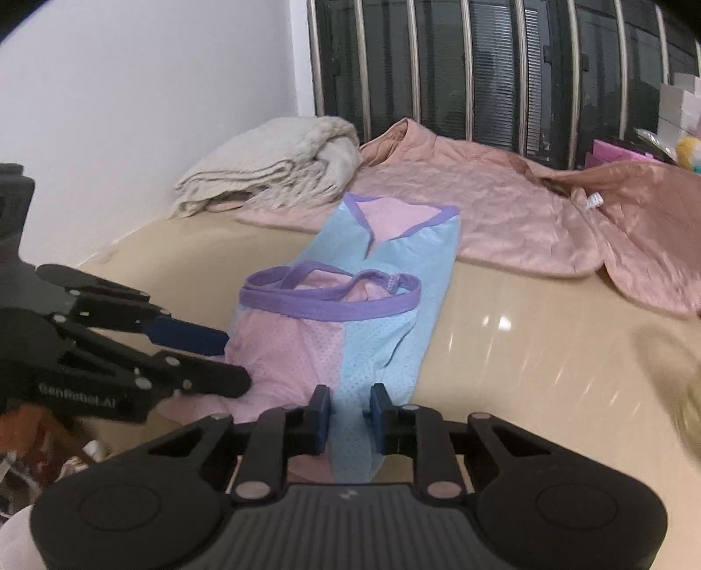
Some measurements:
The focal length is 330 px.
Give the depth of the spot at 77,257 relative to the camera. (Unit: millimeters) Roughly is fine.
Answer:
I'd say 406 mm.
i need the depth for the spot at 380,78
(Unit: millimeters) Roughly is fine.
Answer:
676 mm.
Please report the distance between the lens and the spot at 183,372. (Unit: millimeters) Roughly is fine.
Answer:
It's 140 mm away.
